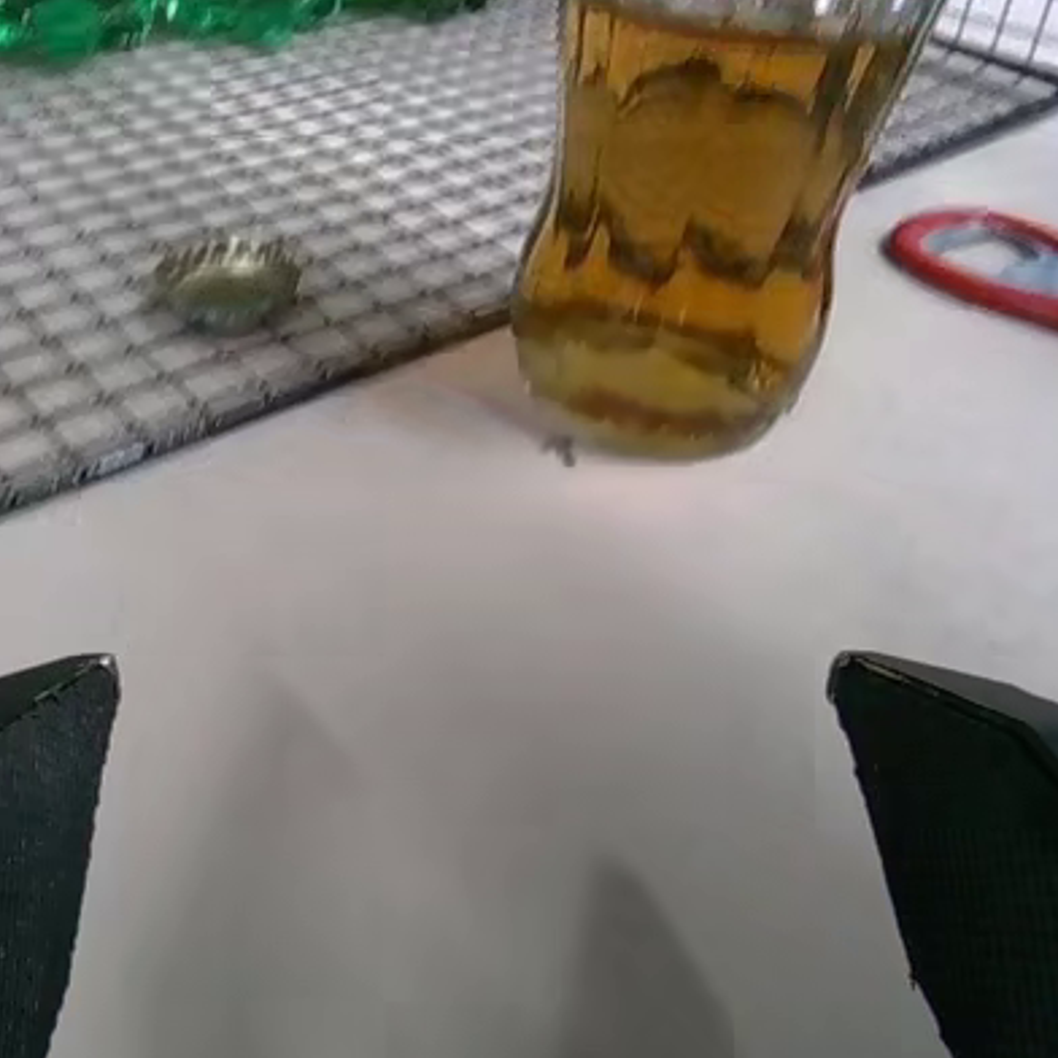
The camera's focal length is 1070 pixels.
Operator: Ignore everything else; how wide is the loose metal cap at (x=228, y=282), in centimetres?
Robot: 2.8 cm
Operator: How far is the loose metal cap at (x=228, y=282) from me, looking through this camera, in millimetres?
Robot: 202 mm
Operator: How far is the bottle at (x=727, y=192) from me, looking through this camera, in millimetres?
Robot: 160 mm
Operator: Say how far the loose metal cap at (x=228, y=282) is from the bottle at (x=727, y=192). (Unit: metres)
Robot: 0.092 m
